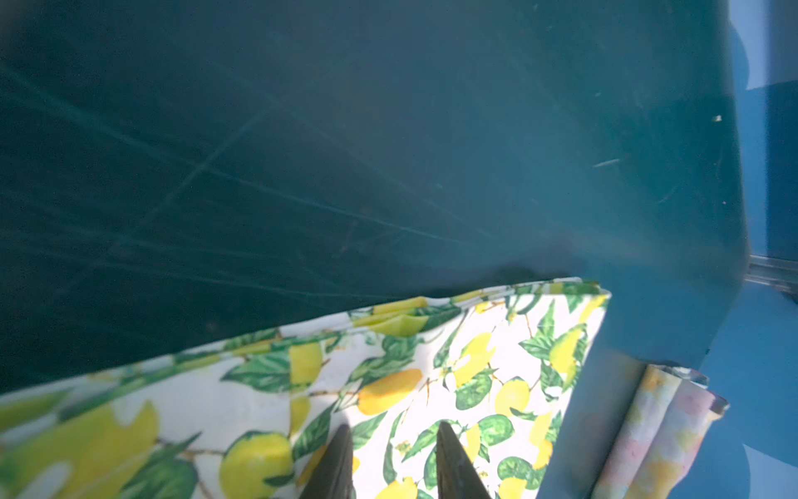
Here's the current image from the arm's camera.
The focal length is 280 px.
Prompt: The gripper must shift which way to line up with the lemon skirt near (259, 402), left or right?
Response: left

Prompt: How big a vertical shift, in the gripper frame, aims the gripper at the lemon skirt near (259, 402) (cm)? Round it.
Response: up: 3

